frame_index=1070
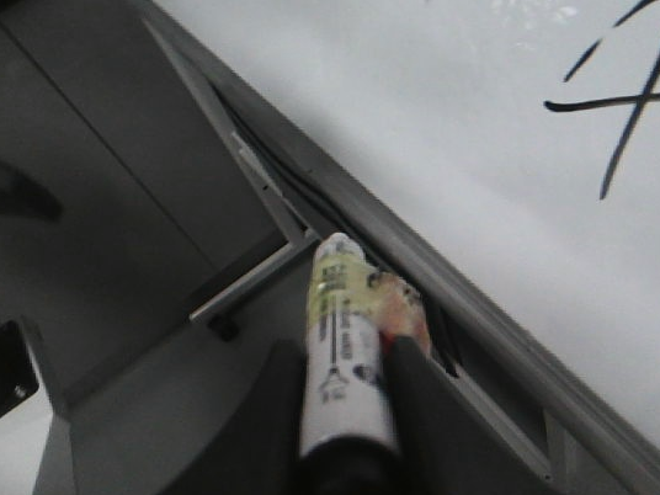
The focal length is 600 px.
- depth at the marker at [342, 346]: 10.4 cm
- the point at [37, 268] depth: 107.6 cm
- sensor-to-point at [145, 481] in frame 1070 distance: 123.4 cm
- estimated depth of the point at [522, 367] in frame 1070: 25.0 cm
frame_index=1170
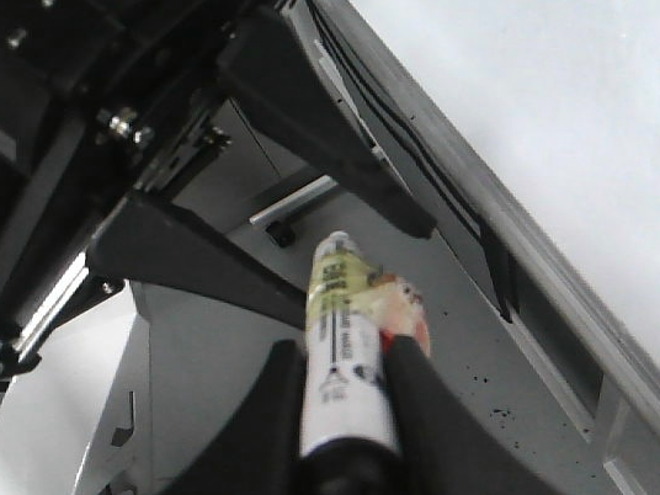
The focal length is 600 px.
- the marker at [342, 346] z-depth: 10.6 cm
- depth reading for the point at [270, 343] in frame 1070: 132.4 cm
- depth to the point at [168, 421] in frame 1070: 129.3 cm
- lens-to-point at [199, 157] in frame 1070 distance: 110.2 cm
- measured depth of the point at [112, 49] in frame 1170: 14.1 cm
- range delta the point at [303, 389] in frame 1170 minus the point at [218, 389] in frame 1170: -116.5 cm
